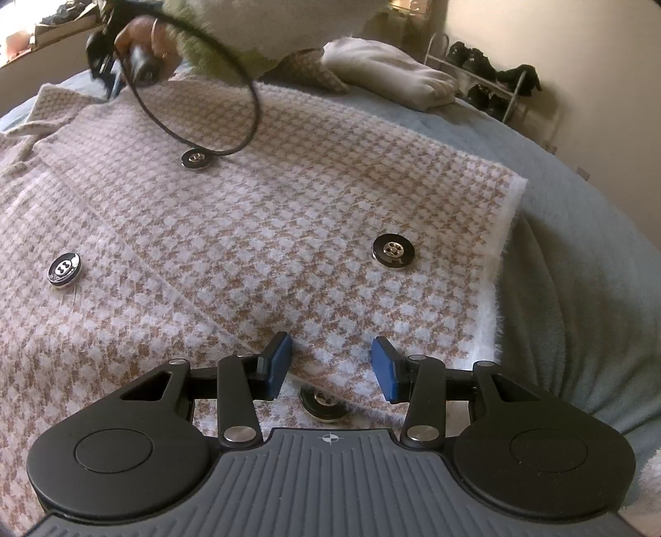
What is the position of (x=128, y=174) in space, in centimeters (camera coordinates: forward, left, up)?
(22.0, 17.3, 8.4)

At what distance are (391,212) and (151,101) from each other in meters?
0.330

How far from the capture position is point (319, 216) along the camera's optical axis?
0.725 feet

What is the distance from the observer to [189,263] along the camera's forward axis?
0.580 feet

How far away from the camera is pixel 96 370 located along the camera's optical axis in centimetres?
12.3

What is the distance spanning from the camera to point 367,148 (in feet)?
0.955

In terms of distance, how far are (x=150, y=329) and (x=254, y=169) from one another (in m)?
0.158

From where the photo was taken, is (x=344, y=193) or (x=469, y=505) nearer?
(x=469, y=505)

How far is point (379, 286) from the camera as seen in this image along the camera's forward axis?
19.1 centimetres

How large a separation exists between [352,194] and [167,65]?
0.233 m

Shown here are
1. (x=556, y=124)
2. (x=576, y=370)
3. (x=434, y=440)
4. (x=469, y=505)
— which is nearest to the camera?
(x=469, y=505)

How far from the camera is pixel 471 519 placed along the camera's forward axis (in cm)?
3.7

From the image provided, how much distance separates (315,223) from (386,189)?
8.1 cm

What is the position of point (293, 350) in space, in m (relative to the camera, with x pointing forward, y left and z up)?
(0.157, 0.018, -0.041)

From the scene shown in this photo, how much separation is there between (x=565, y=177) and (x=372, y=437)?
595mm

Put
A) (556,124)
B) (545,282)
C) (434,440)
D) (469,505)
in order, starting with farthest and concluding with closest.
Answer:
1. (556,124)
2. (545,282)
3. (434,440)
4. (469,505)

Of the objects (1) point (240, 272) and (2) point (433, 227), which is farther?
(2) point (433, 227)

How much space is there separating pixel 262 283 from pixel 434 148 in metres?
0.242

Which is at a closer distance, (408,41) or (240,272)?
(240,272)

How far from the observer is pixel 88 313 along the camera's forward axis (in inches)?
5.55

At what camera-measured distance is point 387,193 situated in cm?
25.4

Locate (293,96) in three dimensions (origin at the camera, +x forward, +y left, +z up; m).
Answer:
(0.350, 0.044, 0.221)

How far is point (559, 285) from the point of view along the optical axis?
0.229 meters
